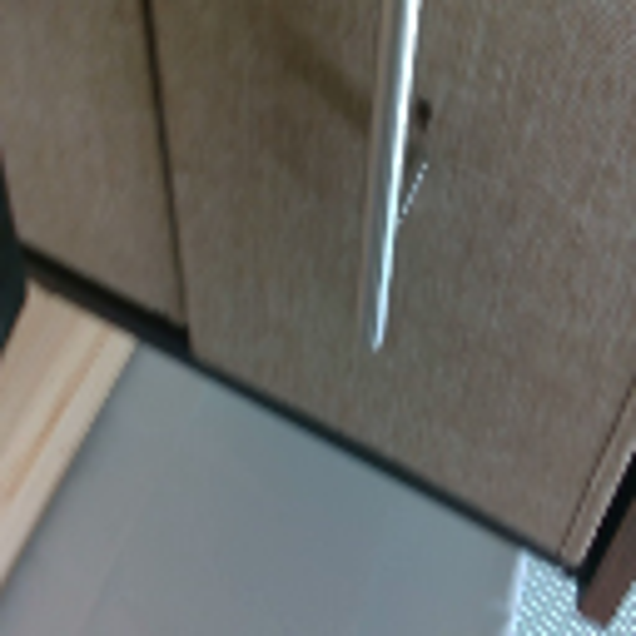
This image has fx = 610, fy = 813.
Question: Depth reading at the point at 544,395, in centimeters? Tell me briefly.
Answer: Estimated at 23.1 centimeters.

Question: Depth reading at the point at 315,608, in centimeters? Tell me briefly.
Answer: Estimated at 60.0 centimeters.

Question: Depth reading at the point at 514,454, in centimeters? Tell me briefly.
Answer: Estimated at 25.0 centimeters.

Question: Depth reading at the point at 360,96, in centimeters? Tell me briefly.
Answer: Estimated at 20.8 centimeters.

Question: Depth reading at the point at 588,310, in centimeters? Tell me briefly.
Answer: Estimated at 20.8 centimeters.

